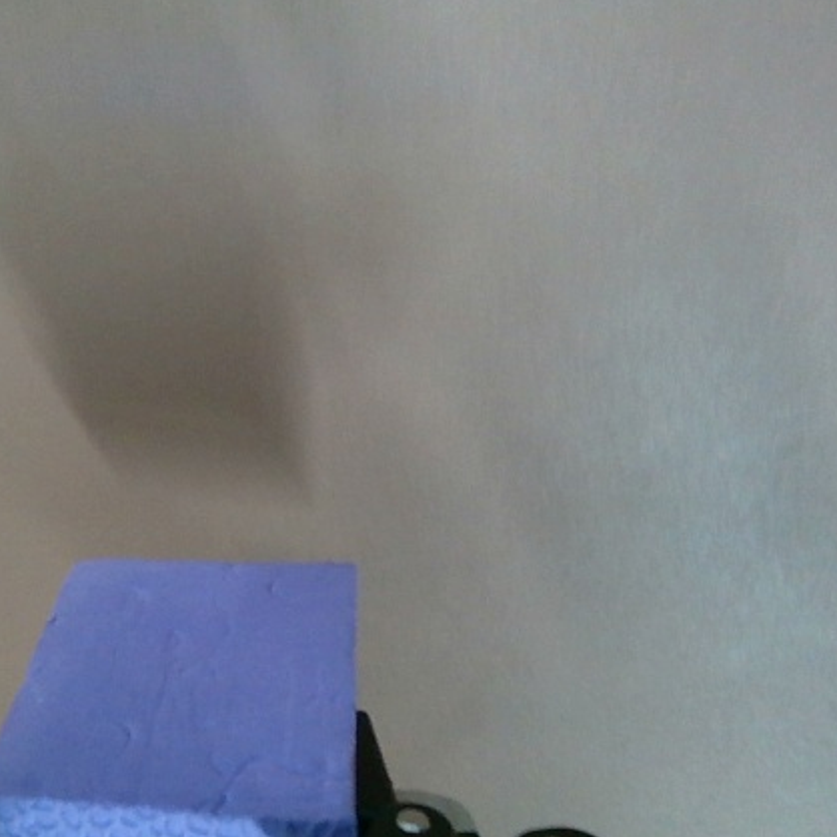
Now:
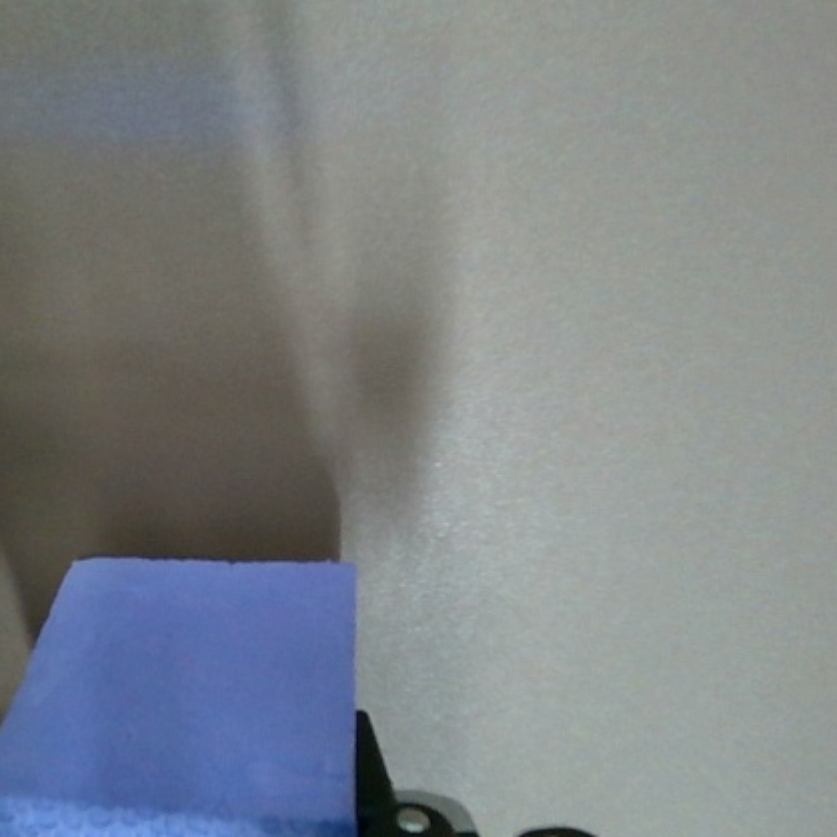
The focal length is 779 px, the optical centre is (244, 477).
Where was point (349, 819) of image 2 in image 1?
on the gripper
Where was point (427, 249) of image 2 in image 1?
out of view
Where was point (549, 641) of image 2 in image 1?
out of view
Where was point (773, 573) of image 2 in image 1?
out of view
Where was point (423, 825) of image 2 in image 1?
on the gripper
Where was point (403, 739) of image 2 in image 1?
out of view
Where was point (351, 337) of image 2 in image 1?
out of view
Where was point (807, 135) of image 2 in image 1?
out of view
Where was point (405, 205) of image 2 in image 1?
out of view
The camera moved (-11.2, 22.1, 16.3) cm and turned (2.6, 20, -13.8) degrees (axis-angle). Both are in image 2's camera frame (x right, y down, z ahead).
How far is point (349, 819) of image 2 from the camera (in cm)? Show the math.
Same point in image 1: it moves with the camera, so can't triangulate
Depth by eye ≈ 11.1 cm
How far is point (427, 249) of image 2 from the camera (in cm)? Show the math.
Same point in image 1: out of view, so can't triangulate
Depth by eye ≈ 14.5 cm
